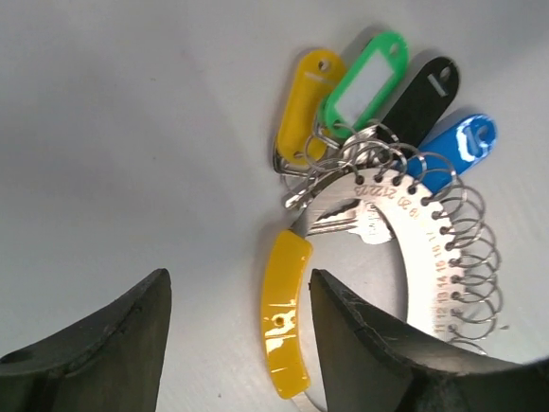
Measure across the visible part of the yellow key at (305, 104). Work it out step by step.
Real size ~ 4.9 cm
Opposite edges: (283, 158), (329, 50)
Size in the image = sqrt((329 - 283)**2 + (158 - 50)**2) = 117 px
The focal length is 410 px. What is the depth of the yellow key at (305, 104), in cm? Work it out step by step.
Depth = focal length * real size / size in the image = 410 * 4.9 / 117 = 17.2 cm
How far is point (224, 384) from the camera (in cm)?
19.6
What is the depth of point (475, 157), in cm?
17.7
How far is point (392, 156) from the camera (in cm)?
17.6
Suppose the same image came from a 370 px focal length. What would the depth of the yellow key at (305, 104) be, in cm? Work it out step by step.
Depth = focal length * real size / size in the image = 370 * 4.9 / 117 = 15.5 cm
